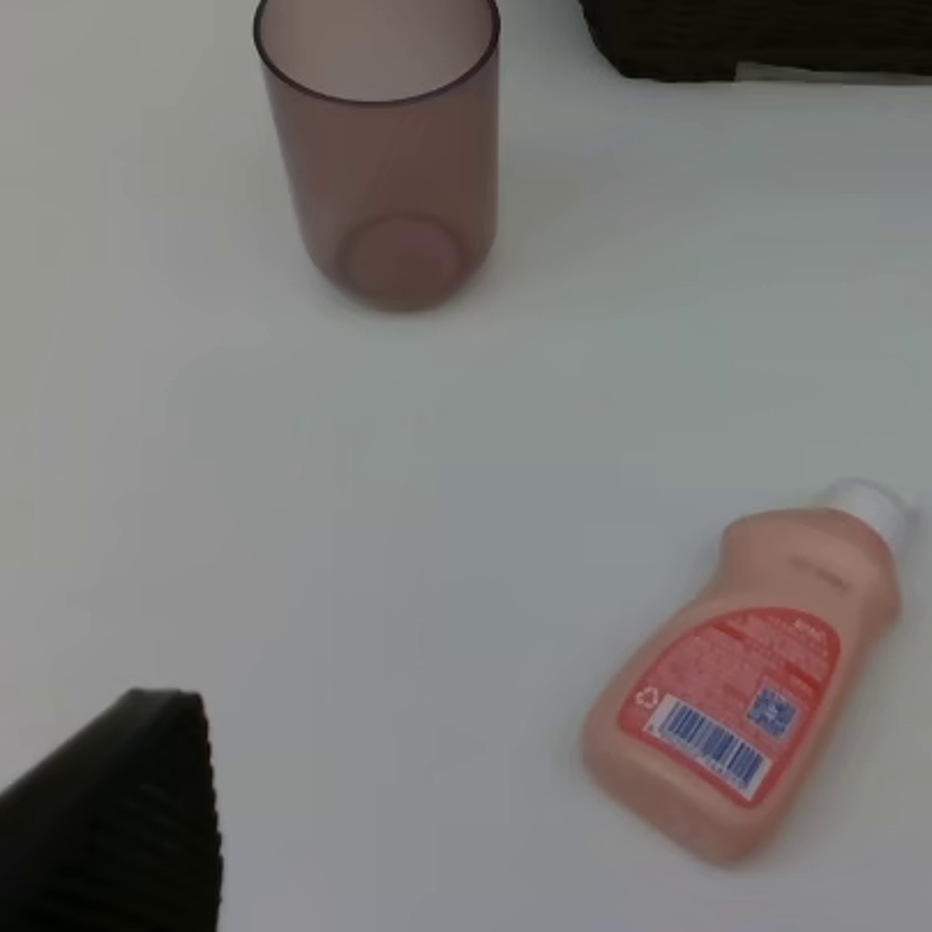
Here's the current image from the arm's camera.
Figure out whether the pink bottle located at (709, 730) lies left or right of the hand. Tell me briefly.
Right, as far as I can tell.

For the mauve cup located at (377, 38), what's the left/right correction for the gripper, in cm? Tell me briefly.
Should be 7 cm to the left.

In the gripper's frame of reference, is the pink bottle located at (709, 730) up or down from the jaws' axis, and how much, in cm? Tell me briefly.
Estimate: 14 cm down.

